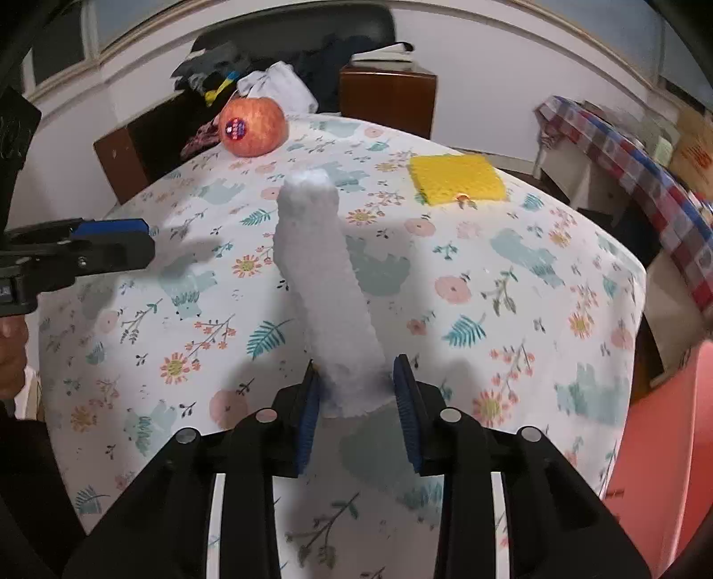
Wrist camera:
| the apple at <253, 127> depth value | 23.8 cm |
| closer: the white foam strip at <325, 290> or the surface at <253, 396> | the white foam strip at <325, 290> |
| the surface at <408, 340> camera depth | 14.1 cm |
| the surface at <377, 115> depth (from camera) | 43.3 cm |
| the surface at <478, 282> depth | 16.4 cm |
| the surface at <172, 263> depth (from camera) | 17.7 cm |
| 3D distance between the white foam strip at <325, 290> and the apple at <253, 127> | 25.1 cm |
